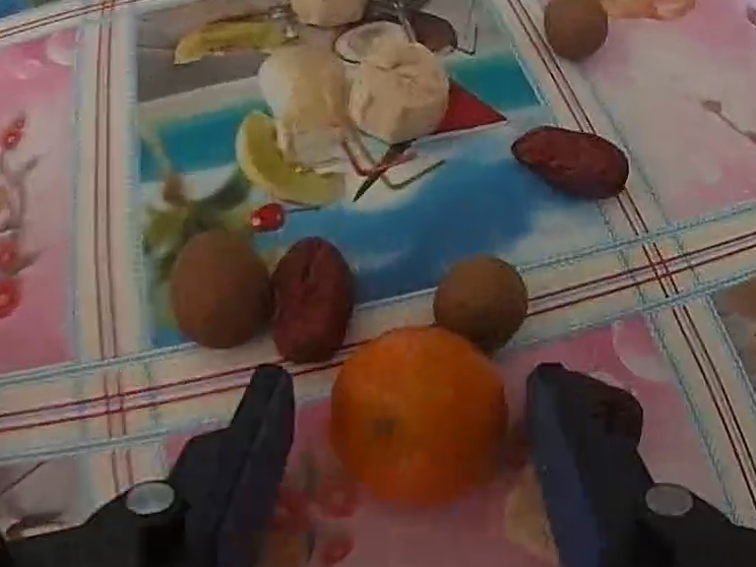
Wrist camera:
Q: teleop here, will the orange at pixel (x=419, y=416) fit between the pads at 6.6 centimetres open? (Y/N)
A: Y
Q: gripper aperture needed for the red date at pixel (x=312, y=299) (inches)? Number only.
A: 0.7
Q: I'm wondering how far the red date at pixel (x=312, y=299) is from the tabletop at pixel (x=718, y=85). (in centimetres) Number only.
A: 16.1
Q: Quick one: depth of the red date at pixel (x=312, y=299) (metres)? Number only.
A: 0.134
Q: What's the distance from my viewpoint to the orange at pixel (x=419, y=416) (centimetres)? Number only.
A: 10.6
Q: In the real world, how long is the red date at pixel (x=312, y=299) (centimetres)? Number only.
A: 2.8
